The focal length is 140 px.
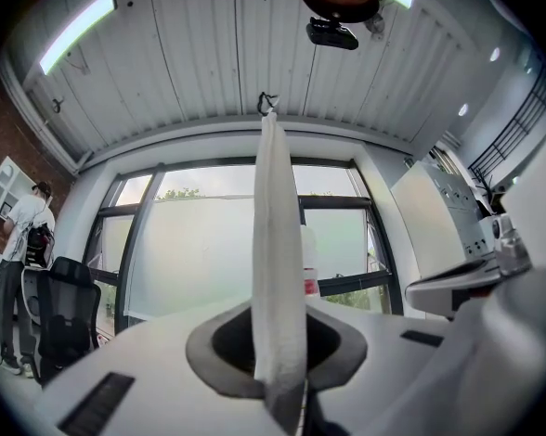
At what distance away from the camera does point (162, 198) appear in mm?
1409

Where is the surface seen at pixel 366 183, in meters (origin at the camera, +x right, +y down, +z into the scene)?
(1.140, -0.435, 1.528)

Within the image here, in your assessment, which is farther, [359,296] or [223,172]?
[223,172]

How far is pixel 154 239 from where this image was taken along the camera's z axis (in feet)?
3.868

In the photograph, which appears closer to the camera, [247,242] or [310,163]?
[247,242]

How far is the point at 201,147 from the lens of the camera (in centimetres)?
148.9

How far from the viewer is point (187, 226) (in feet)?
4.144

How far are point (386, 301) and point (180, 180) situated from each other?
269.9cm

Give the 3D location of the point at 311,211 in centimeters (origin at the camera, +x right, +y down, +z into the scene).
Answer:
(39.9, -7.4, 142.7)

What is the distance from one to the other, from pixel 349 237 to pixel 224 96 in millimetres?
2062

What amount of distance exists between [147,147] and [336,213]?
2.508 m

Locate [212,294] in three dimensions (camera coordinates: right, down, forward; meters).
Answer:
(-0.498, 0.628, 1.003)

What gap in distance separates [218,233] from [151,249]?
0.748m

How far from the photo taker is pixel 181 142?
4.537ft

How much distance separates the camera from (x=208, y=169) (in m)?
1.644

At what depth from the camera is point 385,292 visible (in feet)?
3.559

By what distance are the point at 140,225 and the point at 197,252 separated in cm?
81.3

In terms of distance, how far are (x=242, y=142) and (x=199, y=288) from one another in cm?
158.4

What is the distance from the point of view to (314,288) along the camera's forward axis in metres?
0.469

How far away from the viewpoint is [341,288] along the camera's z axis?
100.0cm

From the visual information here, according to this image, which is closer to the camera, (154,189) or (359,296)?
(359,296)
